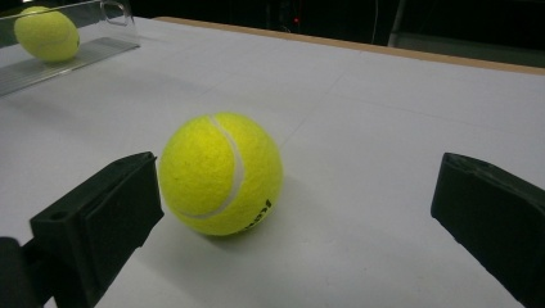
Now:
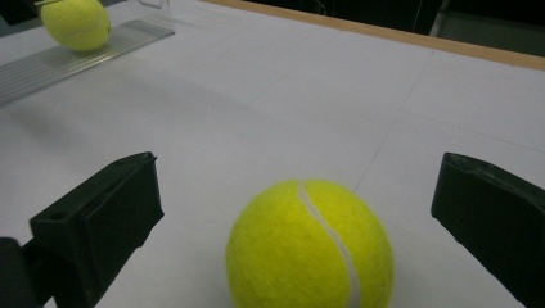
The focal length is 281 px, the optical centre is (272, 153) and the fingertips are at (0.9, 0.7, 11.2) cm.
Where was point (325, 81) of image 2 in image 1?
[267, 76]
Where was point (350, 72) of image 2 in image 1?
[289, 69]
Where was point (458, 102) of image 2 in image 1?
[374, 86]
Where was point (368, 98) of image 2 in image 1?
[301, 86]
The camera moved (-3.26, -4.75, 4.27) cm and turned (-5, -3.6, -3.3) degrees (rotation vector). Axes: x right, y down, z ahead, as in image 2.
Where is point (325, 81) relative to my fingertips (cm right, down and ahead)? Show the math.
Same point in image 1: (267, 76)
Lens distortion: small
Without the rotation = (267, 76) rotated by (5, 3.6, 3.3) degrees = (290, 49)
Parallax in x = 290 - 325 = -35 px
Pixels from centre = 290 - 272 = 18 px
Depth = (focal length · move right - pixels from centre · move ahead) / parallax = (281 · (-3.26) - 18 · 4.27) / (-35) = (-916.06 - 76.86) / (-35) = -992.92 / (-35) = 28.4 cm
Right of the camera ≈ 5.5 cm
Down from the camera ≈ -7.4 cm
Offset = (right, down, depth) - fingertips = (5.5, -7.4, 28.4) - (0.9, 0.7, 11.2) = (4.6, -8.1, 17.2) cm
If I closed now, would that point be between the fingertips? no
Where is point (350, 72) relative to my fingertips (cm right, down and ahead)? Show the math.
Same point in image 1: (289, 69)
Lens distortion: small
Without the rotation = (289, 69) rotated by (5, 3.6, 3.3) degrees = (313, 43)
Parallax in x = 313 - 350 = -37 px
Pixels from centre = 313 - 272 = 41 px
Depth = (focal length · move right - pixels from centre · move ahead) / parallax = (281 · (-3.26) - 41 · 4.27) / (-37) = (-916.06 - 175.07) / (-37) = -1091.13 / (-37) = 29.5 cm
Right of the camera = (x - centre x) · depth / focal length = (350 - 272) · 29.5 / 281 = 8.2 cm
Down from the camera = (y - centre y) · depth / focal length = (72 - 153) · 29.5 / 281 = -8.5 cm
Offset = (right, down, depth) - fingertips = (8.2, -8.5, 29.5) - (0.9, 0.7, 11.2) = (7.3, -9.2, 18.3) cm
If I closed now, would that point be between the fingertips? no
